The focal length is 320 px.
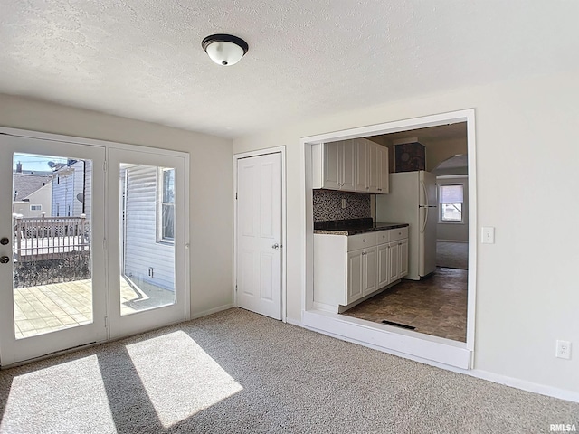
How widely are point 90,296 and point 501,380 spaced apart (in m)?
3.73

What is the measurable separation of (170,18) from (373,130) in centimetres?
207

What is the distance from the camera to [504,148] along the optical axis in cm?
250

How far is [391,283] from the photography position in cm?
490

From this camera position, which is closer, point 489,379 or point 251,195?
point 489,379

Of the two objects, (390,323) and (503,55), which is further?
(390,323)

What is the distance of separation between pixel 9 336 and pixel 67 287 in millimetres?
548

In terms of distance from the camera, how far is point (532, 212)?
2398 mm

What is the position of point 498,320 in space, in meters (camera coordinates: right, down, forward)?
(1.63, 0.81, 2.54)

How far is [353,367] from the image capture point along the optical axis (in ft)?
9.07

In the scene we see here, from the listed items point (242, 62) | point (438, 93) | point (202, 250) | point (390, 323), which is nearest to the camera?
point (242, 62)

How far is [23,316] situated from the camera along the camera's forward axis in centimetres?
286

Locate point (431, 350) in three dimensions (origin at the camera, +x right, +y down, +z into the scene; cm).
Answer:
(123, 116, 281)

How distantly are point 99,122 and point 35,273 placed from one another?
1.55 metres

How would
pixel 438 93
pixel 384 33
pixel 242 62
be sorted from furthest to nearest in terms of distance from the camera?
pixel 438 93, pixel 242 62, pixel 384 33

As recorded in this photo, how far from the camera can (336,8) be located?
1602 mm

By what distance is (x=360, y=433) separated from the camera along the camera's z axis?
194 cm

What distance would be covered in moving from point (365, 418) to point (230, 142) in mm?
3574

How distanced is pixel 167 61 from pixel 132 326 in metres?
2.75

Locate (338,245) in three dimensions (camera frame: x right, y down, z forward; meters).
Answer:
(0.57, 0.33, 3.72)

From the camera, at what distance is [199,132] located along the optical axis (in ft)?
13.4

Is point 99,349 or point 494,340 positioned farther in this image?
point 99,349

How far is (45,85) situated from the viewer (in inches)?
99.8
